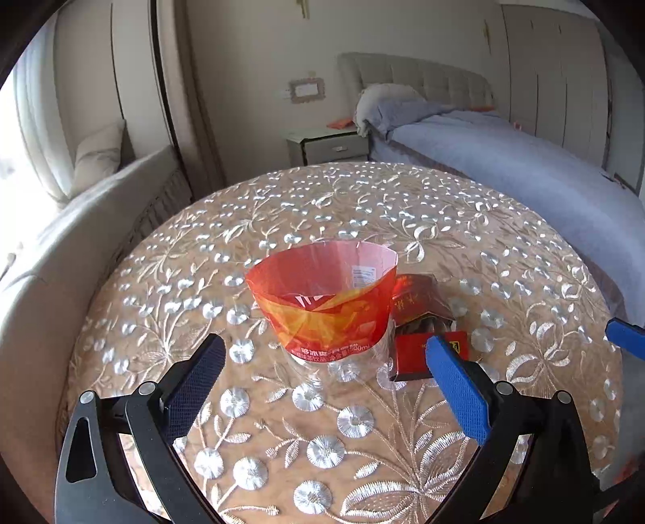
Operator: Depth order question: does the red-orange label located at column 323, row 306 come after the nightstand located at column 329, row 147 going away from the camera?
1) Yes
2) No
Robot: 2)
Operator: Distance between the red-orange label located at column 323, row 306 and the round embroidered table located at column 504, row 250 please
1) 0.19 meters
2) 0.09 meters
3) 0.28 meters
4) 0.13 meters
Robot: 3)
Operator: How far from the camera would you say the open red cigarette box located at column 423, row 323 is?
1) 0.16 meters
2) 0.30 meters
Robot: 1)
Operator: Is the spot at column 319, row 146 at a shallower depth than the spot at column 189, row 290?
1) No
2) Yes
Robot: 1)
Operator: What distance is the round embroidered table located at column 504, row 250 from the camera at?
1) 0.47 meters
2) 0.25 meters
Robot: 2)
